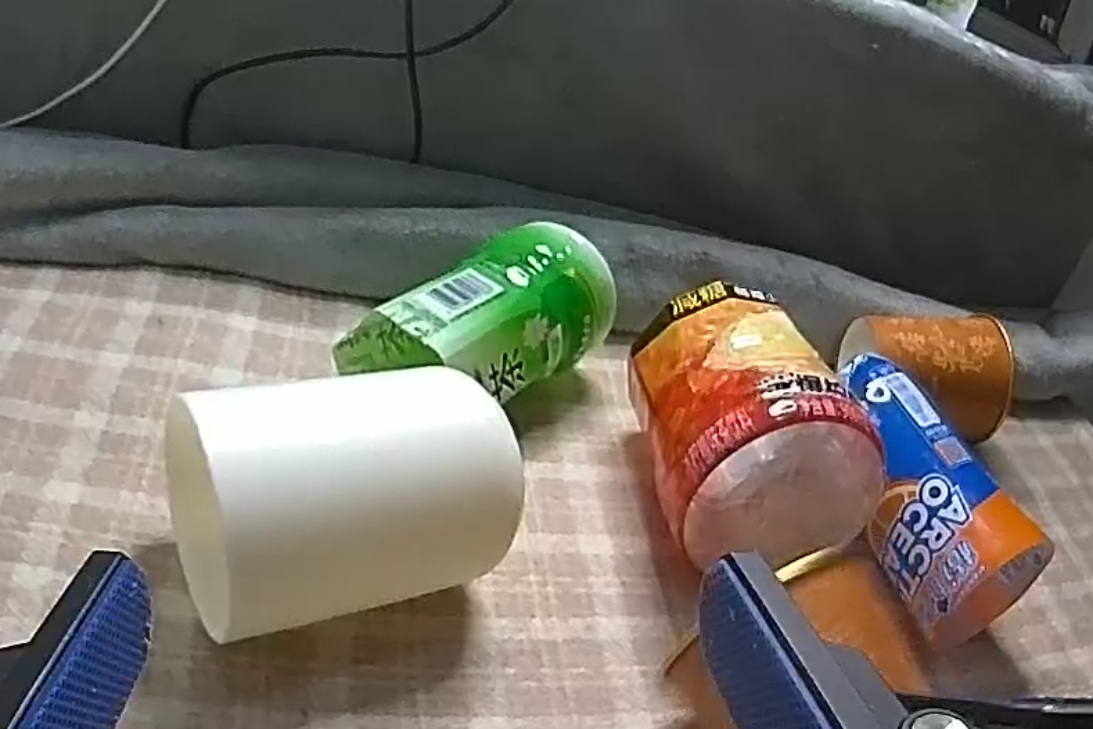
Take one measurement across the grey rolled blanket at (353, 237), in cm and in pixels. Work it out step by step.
Actual size ~ 7.1 cm
Endpoints: (347, 295), (363, 155)
Size in pixels = sqrt((363 - 347)**2 + (295 - 155)**2) = 141 px
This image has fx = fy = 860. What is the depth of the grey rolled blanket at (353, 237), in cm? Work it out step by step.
Distance = focal length * actual size / size in pixels = 860 * 7.1 / 141 = 43.3 cm
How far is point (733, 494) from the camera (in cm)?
27.1
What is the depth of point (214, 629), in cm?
22.7
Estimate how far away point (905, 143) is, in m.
0.43
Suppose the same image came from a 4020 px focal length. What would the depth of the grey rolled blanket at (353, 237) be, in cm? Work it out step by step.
Distance = focal length * actual size / size in pixels = 4020 * 7.1 / 141 = 202.4 cm
